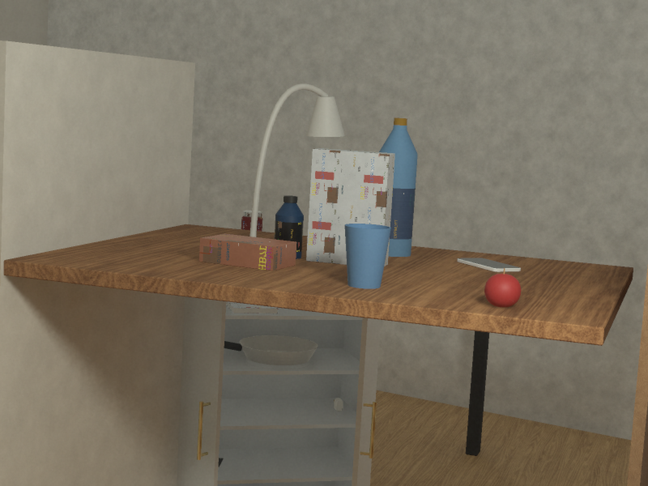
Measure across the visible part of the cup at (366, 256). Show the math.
Real span ≈ 7.2 cm
Endpoints: (347, 256), (385, 256)
Span in pixels = 385 - 347 = 38 px
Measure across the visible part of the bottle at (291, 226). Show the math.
Real span ≈ 5.9 cm
Endpoints: (274, 226), (302, 227)
Span in pixels = √((302 - 274)² + (227 - 226)²) = 28 px
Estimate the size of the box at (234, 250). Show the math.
Real span ≈ 19.4 cm
Endpoints: (200, 246), (295, 257)
Span in pixels = √((295 - 200)² + (257 - 246)²) = 96 px
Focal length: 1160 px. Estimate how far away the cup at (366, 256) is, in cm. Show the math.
Depth = focal length · real span / span in pixels = 1160 · 7.2 / 38 = 219.8 cm
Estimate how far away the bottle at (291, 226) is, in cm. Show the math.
Depth = focal length · real span / span in pixels = 1160 · 5.9 / 28 = 244.4 cm
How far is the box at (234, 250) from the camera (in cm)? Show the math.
Depth = focal length · real span / span in pixels = 1160 · 19.4 / 96 = 234.4 cm
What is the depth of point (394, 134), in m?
2.61
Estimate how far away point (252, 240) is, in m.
2.35
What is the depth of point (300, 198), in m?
5.36
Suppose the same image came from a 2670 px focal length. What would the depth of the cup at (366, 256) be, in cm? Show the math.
Depth = focal length · real span / span in pixels = 2670 · 7.2 / 38 = 505.9 cm
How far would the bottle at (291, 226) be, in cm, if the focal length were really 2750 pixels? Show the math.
Depth = focal length · real span / span in pixels = 2750 · 5.9 / 28 = 579.5 cm
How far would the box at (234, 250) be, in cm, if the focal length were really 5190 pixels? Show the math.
Depth = focal length · real span / span in pixels = 5190 · 19.4 / 96 = 1048.8 cm
